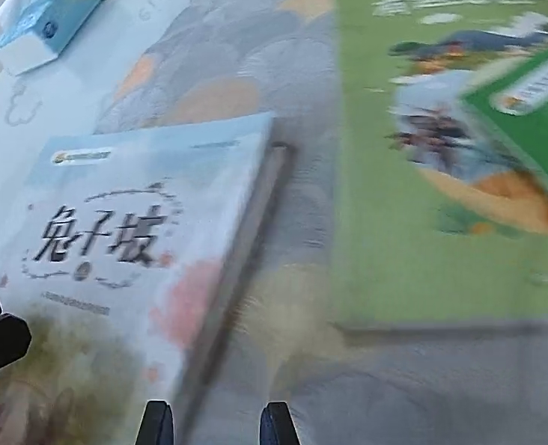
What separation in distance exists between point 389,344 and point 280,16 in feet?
0.70

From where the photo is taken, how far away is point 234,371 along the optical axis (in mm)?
156

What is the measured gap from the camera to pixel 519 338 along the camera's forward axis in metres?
0.12

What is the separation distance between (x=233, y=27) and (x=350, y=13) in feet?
0.28

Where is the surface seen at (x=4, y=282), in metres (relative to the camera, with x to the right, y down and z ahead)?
(-0.151, 0.030, 0.227)

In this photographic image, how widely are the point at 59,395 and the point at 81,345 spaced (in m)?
0.02

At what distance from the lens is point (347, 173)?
17.7 centimetres

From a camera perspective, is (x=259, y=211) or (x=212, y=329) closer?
(x=212, y=329)

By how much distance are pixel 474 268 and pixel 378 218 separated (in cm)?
3.9

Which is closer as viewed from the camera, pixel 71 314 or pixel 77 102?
pixel 71 314

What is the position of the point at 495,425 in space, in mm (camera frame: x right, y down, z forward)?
(67, 55, 114)

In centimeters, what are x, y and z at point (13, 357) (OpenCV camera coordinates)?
(-10.1, 5.0, 15.3)

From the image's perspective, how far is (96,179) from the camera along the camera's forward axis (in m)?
0.24

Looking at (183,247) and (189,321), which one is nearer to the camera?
(189,321)

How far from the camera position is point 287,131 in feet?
0.69

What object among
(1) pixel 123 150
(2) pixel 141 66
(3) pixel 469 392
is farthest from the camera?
(2) pixel 141 66

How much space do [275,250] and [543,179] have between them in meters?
0.10

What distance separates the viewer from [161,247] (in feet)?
0.63

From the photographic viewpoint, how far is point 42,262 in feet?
0.73

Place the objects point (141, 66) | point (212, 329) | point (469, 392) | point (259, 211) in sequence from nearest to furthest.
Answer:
point (469, 392), point (212, 329), point (259, 211), point (141, 66)

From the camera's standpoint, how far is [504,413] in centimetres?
11.5

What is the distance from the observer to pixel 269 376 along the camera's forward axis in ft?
0.49

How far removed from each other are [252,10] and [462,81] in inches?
6.57
